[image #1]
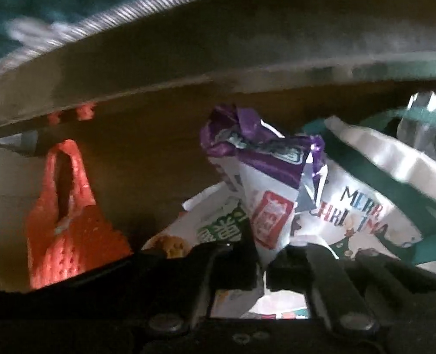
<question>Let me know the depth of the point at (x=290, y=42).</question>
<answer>17.6 cm.</answer>
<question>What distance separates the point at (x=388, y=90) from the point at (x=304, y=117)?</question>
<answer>8.1 cm.</answer>
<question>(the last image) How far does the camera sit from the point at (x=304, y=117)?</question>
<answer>27.4 cm.</answer>
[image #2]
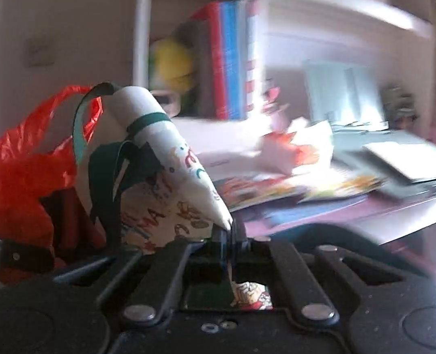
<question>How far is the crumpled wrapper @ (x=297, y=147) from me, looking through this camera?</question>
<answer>51.3 cm.</answer>
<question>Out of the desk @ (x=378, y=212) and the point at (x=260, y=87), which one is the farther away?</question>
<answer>The point at (x=260, y=87).</answer>
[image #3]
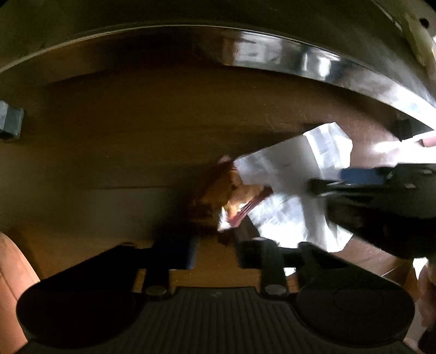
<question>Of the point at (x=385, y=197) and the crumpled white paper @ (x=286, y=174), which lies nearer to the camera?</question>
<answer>The point at (x=385, y=197).</answer>
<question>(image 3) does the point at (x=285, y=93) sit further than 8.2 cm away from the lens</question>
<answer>Yes.</answer>
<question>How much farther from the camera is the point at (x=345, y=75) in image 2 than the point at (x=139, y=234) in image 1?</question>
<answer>56.0 cm.</answer>
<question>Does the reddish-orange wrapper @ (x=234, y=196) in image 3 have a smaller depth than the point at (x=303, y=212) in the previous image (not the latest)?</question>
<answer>Yes.</answer>
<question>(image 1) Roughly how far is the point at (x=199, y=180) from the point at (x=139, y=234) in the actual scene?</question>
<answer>8.9 cm.</answer>
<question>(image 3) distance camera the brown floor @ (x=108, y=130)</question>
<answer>16.5 cm.</answer>
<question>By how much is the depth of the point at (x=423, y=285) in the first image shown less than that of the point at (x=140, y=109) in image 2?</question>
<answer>7.6 cm.</answer>
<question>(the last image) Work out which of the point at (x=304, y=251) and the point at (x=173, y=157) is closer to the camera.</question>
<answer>The point at (x=304, y=251).</answer>
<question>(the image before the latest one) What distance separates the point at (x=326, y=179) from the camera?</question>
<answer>53.4 cm.</answer>
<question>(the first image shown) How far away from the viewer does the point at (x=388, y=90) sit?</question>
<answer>24.6 cm.</answer>
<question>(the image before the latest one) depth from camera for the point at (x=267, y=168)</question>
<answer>54.3 cm.</answer>
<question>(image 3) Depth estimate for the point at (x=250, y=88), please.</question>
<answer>18.7 cm.</answer>
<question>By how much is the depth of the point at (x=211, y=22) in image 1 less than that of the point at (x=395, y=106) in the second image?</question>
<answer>83.6 cm.</answer>
